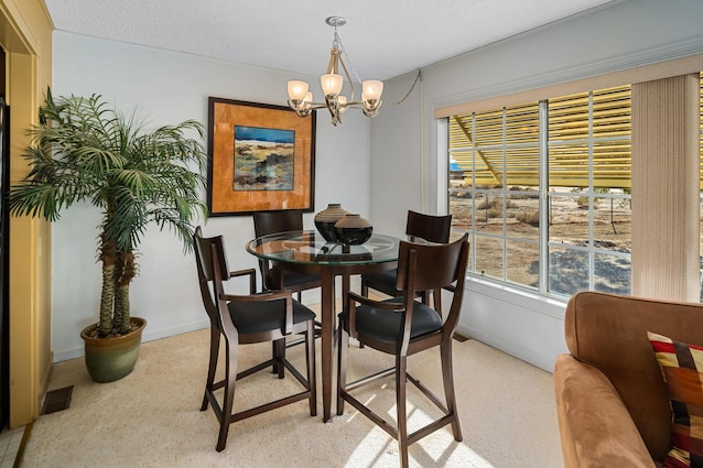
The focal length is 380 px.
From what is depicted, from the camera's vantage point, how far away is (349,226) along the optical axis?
2381mm

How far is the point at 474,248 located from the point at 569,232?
0.86m

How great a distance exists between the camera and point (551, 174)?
9.34 feet

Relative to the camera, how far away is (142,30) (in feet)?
9.06

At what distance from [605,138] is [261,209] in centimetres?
290

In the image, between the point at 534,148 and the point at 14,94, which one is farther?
the point at 534,148

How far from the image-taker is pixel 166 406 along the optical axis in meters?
2.29

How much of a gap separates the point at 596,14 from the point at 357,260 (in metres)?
2.21

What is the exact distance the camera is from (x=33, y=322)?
7.07 feet

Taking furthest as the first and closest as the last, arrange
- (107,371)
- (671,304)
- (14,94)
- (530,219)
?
(530,219)
(107,371)
(14,94)
(671,304)

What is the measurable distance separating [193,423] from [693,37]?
3.45 metres

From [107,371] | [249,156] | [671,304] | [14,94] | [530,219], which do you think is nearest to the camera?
[671,304]

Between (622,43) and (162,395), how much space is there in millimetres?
3604

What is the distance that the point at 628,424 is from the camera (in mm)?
1057

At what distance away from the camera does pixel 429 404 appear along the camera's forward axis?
7.55 ft

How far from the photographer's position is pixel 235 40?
116 inches

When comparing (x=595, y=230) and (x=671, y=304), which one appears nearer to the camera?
(x=671, y=304)

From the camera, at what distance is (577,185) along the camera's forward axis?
2.69 metres

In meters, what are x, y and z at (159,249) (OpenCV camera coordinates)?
(-1.66, 0.13, 3.26)

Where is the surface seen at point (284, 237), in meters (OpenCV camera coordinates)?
(-0.51, 0.02, 2.86)

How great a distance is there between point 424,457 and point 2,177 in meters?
2.65

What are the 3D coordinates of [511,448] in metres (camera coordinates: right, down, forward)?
(0.82, 1.10, 1.93)
